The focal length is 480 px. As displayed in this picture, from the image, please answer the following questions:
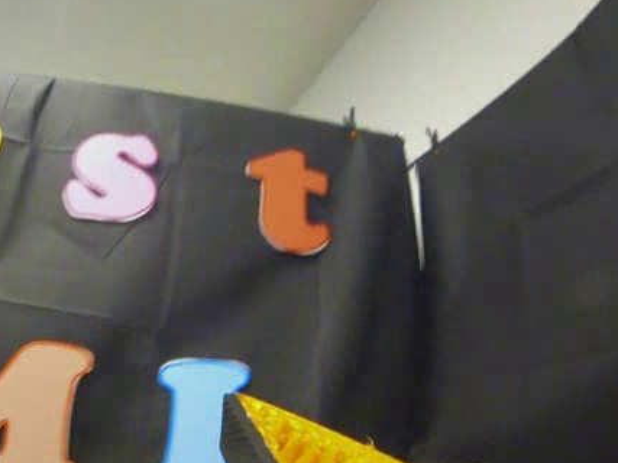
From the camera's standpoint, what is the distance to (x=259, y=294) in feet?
3.599

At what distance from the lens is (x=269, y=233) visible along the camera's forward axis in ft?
3.867

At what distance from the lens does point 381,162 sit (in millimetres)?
1505

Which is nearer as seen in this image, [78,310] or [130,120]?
[78,310]

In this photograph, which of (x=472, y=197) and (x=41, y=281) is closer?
(x=41, y=281)

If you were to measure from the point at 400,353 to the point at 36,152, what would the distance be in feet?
3.612

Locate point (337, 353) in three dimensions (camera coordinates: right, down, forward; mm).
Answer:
(86, 322, 1122)

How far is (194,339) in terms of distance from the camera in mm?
962

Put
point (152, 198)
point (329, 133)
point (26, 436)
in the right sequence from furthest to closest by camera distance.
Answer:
point (329, 133) → point (152, 198) → point (26, 436)

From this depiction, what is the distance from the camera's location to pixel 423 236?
146.3 centimetres

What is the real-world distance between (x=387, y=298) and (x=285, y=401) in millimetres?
440

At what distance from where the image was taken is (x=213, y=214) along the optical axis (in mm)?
1126

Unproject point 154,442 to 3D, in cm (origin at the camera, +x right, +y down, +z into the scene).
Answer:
(-26.6, 47.5, 82.8)

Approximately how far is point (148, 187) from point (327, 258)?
0.497 meters

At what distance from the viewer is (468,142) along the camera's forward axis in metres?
1.439

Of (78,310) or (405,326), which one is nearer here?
(78,310)

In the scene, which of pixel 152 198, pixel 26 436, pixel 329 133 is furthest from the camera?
pixel 329 133

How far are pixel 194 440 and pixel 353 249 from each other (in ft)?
2.199

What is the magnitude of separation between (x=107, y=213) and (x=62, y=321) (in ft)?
1.016

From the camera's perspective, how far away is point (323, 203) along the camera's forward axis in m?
1.327

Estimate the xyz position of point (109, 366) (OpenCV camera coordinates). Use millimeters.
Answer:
(-367, 303, 834)

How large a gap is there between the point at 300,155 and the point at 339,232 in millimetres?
273

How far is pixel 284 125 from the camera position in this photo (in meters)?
1.401
